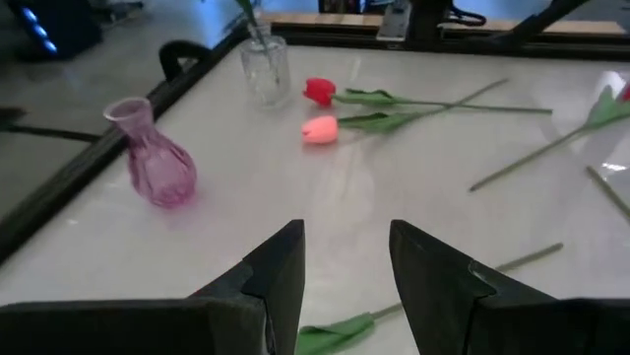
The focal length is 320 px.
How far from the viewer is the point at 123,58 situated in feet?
8.86

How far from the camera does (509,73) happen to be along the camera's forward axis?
19.50 inches

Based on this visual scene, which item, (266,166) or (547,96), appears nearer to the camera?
(266,166)

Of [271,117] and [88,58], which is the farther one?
[88,58]

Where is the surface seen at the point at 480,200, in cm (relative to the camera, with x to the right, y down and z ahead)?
(16.3, 2.0, 31.8)

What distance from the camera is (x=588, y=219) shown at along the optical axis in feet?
0.96

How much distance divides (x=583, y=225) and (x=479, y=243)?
100mm

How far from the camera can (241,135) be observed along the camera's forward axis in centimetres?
42.1

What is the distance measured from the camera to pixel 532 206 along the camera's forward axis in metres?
0.31

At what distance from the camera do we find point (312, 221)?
31.3cm

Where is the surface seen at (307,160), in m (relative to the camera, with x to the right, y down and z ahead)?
(-0.013, -0.024, 0.377)

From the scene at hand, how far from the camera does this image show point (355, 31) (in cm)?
62.8

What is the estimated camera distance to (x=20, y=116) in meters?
2.10

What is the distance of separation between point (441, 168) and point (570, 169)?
137 mm

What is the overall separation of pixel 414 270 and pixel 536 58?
1.967 ft

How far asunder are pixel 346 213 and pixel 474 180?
0.469 ft

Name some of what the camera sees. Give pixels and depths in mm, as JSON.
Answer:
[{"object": "green leaf", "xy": [335, 330], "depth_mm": 236}]
